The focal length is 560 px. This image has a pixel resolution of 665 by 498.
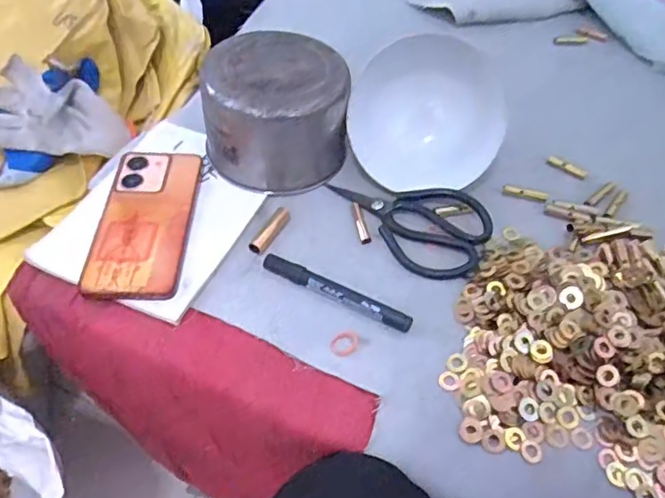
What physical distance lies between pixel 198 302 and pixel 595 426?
1.055 feet

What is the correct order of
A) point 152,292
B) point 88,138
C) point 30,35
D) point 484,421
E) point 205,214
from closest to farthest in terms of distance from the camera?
point 484,421 < point 152,292 < point 205,214 < point 88,138 < point 30,35

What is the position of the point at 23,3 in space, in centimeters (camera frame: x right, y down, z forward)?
(-40.7, -32.5, 76.0)

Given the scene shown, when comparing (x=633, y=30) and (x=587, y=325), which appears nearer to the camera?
(x=587, y=325)

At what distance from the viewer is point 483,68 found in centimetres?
50.5

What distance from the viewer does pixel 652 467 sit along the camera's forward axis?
0.392 m

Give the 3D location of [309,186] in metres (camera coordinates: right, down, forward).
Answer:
(-0.023, -0.062, 0.555)

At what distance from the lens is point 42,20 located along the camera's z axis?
0.759 m

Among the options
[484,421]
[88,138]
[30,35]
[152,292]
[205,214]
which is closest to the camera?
[484,421]

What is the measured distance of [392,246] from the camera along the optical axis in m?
0.507

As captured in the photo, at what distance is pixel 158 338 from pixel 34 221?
304 millimetres

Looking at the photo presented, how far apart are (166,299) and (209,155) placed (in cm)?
16.1

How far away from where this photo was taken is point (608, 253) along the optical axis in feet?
1.624

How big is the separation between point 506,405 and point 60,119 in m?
0.591

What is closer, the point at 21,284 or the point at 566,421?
the point at 566,421

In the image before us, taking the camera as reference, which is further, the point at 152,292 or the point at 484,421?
the point at 152,292

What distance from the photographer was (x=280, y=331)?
1.479 ft

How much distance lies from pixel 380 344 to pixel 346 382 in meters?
0.045

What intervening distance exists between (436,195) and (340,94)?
129 mm

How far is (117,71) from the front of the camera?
0.700m

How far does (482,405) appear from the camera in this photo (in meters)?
0.412

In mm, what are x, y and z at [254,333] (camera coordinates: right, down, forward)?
(-62, 68, 449)

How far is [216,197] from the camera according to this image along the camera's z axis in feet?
1.731
